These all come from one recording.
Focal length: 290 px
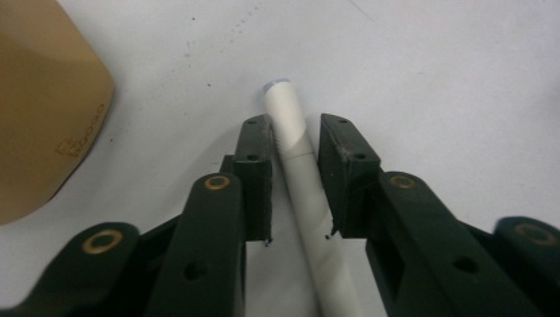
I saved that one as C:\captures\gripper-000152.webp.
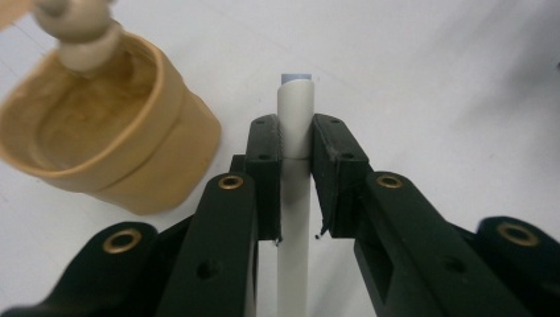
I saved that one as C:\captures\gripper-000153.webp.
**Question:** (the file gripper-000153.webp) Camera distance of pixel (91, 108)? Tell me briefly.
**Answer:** Around 0.163 m.

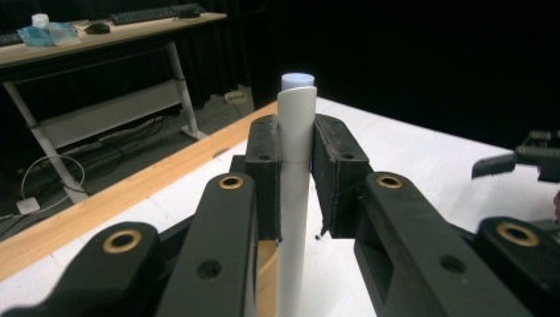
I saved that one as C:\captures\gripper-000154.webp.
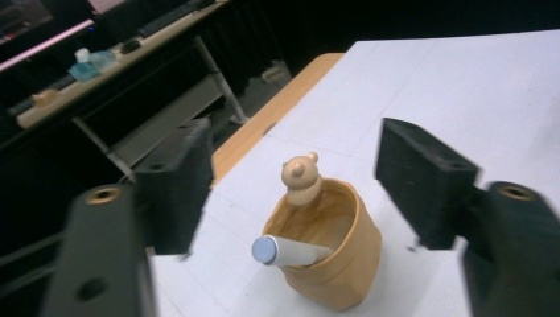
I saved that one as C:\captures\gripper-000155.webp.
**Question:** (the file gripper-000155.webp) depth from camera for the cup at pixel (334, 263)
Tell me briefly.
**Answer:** Depth: 0.177 m.

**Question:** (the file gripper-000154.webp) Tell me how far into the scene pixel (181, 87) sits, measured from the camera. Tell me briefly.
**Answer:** Looks like 1.726 m.

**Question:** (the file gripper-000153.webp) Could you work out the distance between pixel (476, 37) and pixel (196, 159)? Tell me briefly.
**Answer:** About 0.230 m, straight-line.

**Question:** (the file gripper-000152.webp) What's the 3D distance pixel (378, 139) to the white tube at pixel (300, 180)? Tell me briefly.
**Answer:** Somewhere around 0.038 m.

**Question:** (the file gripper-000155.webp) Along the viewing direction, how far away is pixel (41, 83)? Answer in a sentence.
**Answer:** I'd estimate 1.251 m.

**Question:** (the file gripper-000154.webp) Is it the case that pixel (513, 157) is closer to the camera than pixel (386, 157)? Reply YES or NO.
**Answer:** YES

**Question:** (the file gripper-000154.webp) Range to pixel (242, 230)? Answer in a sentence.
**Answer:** I'd estimate 0.060 m.

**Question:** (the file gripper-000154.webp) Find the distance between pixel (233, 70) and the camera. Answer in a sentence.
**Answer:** The depth is 2.370 m.

